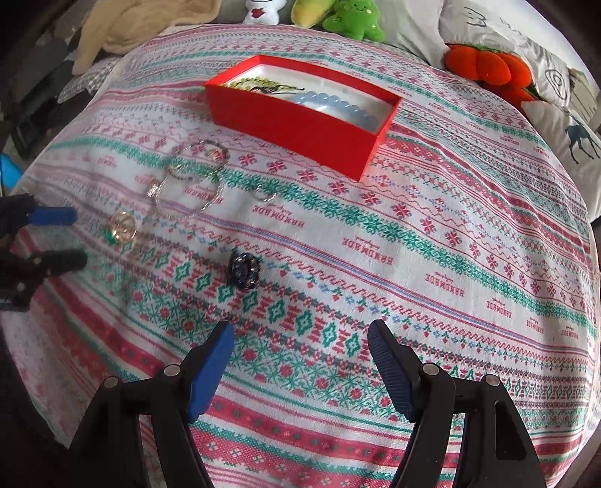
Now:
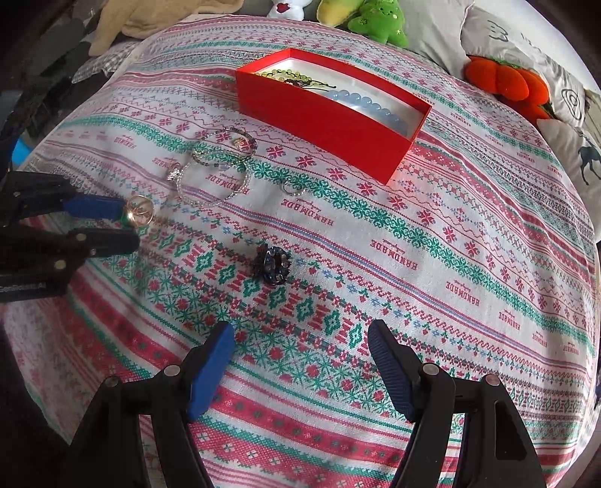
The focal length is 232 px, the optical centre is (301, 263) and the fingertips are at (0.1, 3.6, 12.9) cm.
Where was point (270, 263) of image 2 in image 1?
[240, 269]
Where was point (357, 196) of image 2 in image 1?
[328, 196]
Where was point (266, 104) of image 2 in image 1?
[236, 114]
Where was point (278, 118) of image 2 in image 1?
[249, 126]
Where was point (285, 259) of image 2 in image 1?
[255, 264]
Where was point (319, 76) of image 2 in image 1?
[289, 79]
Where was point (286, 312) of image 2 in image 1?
[259, 315]
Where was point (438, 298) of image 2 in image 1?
[418, 291]
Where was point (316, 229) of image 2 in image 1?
[286, 232]
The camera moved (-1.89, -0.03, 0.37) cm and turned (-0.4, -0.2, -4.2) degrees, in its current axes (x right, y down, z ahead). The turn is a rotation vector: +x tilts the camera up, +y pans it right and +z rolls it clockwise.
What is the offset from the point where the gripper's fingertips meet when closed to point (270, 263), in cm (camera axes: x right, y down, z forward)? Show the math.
Same point in image 1: (240, 269)
Lens distortion: small
Corrected for the turn = (240, 269) rotated by (0.4, 0.2, 4.2) degrees = (241, 263)
Shift in x = 241 - 270 = -29 px
Pixels from centre = 241 - 301 = -60 px
Depth = (focal length · move right - pixels from centre · move ahead) / shift = (232 · (-1.89) - (-60) · 0.37) / (-29) = (-438.48 - (-22.2)) / (-29) = -416.28 / (-29) = 14.4 cm
Right of the camera = (x - centre x) · depth / focal length = (270 - 301) · 14.4 / 232 = -1.9 cm
Down from the camera = (y - centre y) · depth / focal length = (263 - 263) · 14.4 / 232 = 0.0 cm
From the fingertips = (right, down, depth) - fingertips = (-1.9, 0.0, 14.4) - (0.1, 3.6, 12.9) = (-2.0, -3.6, 1.5) cm
If I closed now, would that point be between the fingertips? no
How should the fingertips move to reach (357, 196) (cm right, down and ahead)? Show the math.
Same point in image 1: (328, 196)
Lens distortion: too large to triangulate
Estimated depth ≈ 18.0 cm
Right of the camera ≈ 4.6 cm
Down from the camera ≈ -5.5 cm
From the fingertips = (right, down, depth) - fingertips = (4.6, -5.5, 18.0) - (0.1, 3.6, 12.9) = (4.5, -9.1, 5.1) cm
If I closed now, would that point be between the fingertips? no
